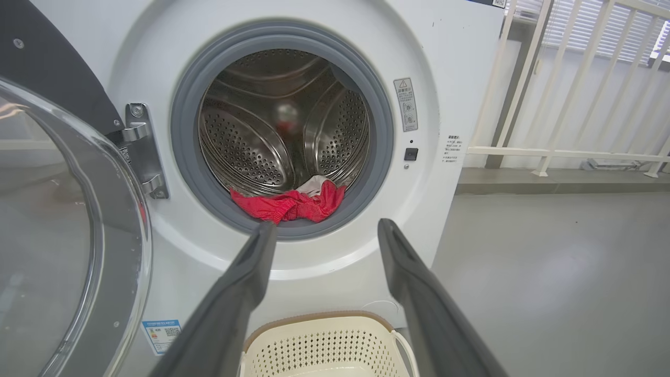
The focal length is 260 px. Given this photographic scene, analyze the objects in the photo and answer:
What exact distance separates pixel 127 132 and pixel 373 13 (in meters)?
0.356

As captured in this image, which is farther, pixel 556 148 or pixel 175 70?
pixel 556 148

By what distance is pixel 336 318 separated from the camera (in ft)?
1.743

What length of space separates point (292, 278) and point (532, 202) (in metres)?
1.557

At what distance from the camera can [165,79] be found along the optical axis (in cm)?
32.7

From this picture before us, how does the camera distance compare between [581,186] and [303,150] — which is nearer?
[303,150]

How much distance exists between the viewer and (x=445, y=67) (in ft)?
1.202

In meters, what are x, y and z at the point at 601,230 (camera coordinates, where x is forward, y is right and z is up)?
(1.201, 1.309, -0.133)

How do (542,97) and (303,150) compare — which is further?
(542,97)

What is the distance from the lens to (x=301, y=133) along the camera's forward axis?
2.457ft

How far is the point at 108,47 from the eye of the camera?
283mm

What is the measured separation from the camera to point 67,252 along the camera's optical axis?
0.238 m

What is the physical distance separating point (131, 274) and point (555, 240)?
4.795ft

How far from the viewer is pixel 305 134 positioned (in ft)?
2.441

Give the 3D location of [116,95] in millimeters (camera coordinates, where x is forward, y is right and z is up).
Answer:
(316, -286, 141)

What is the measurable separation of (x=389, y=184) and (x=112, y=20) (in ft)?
1.443

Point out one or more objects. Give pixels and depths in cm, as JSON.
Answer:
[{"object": "clothes", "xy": [288, 204], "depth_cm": 48.8}]

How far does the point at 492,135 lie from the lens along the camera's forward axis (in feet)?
5.366
